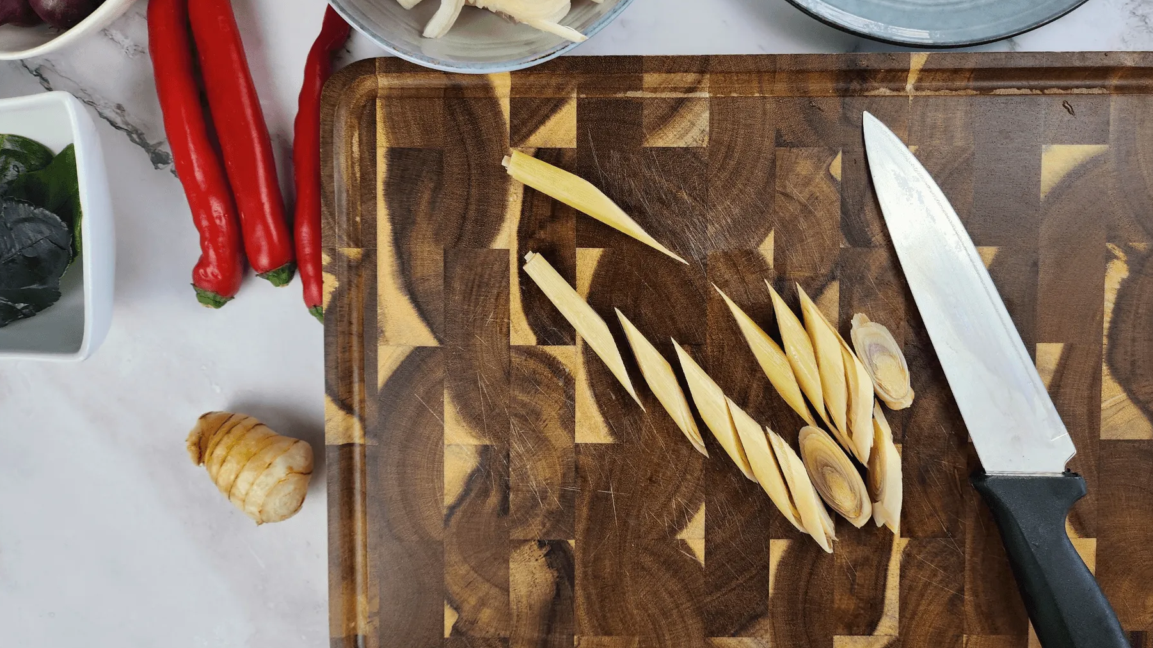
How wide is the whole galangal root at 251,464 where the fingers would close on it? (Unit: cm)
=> About 3.3 centimeters
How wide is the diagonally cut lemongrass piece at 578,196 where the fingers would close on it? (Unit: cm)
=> About 1.3 centimeters
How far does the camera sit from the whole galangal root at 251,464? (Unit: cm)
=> About 40.1 centimeters
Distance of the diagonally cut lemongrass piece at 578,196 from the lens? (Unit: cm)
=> About 39.0 centimeters
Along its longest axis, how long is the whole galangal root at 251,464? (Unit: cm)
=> About 5.4 centimeters
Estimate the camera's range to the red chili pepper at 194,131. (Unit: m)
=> About 0.409 meters
